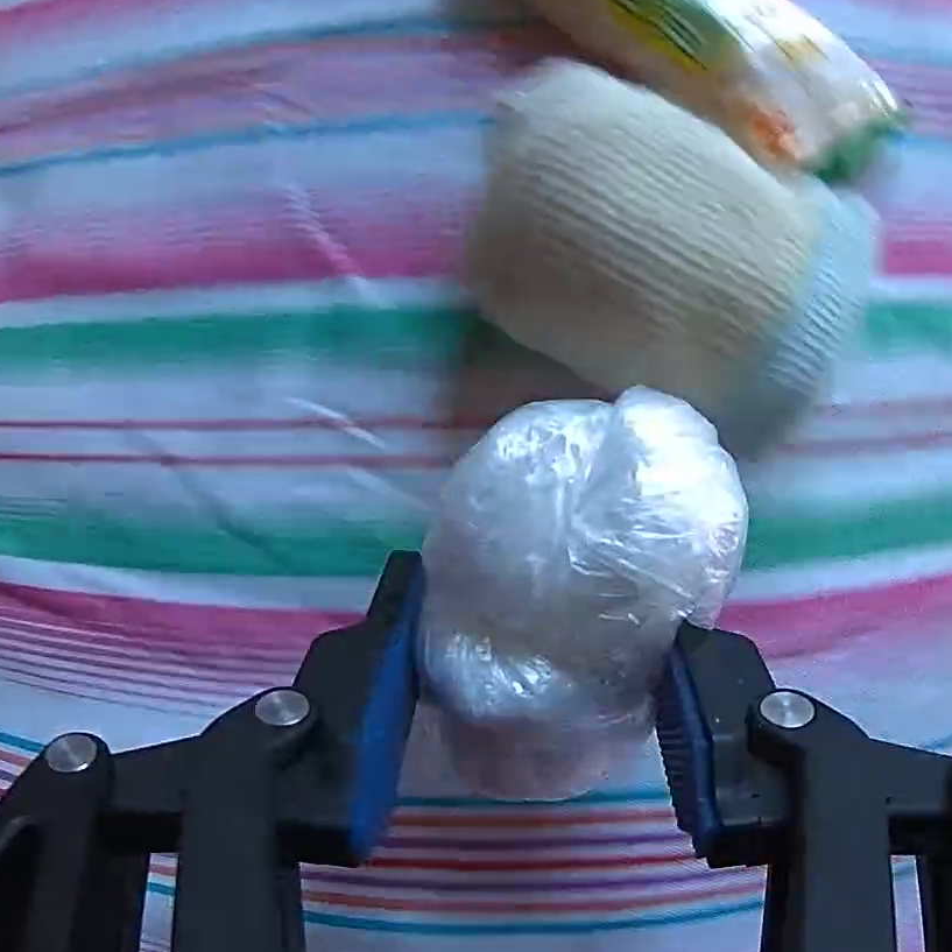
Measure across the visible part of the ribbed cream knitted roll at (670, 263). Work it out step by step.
Physical size ≈ 6.9 cm
Endpoints: (484, 171), (849, 351)
Size in the image = √((849 - 484)² + (351 - 171)²) = 407 px
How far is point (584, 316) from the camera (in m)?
0.118
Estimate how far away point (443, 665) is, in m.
0.094
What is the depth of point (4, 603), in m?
0.131
